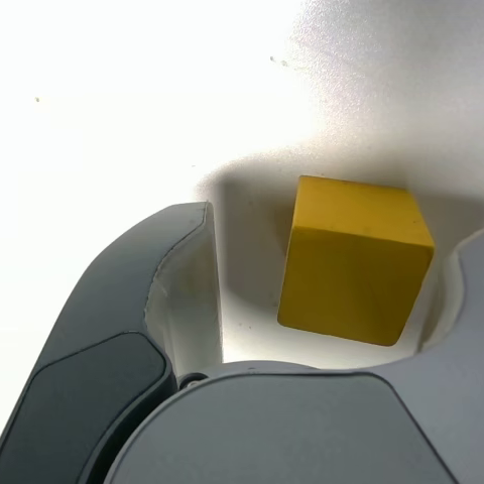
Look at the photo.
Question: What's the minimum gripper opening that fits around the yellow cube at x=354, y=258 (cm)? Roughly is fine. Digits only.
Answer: 4

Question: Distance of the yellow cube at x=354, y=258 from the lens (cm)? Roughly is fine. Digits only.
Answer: 11

